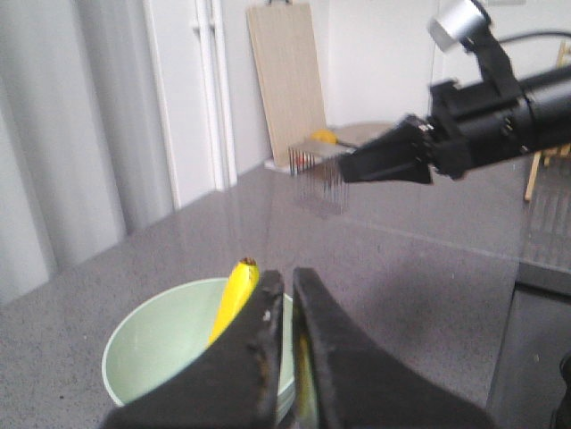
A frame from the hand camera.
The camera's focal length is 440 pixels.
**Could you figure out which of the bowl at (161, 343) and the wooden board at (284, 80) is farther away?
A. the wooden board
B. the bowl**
A

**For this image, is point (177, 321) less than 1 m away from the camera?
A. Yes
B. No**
A

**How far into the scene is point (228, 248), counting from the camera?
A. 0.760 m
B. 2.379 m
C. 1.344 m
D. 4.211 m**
A

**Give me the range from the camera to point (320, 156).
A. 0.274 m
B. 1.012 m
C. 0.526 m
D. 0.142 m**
B

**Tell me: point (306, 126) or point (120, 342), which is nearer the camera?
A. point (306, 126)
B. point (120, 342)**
B

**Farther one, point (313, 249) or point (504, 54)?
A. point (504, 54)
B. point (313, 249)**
B

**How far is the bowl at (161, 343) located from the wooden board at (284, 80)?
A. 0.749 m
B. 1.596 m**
A

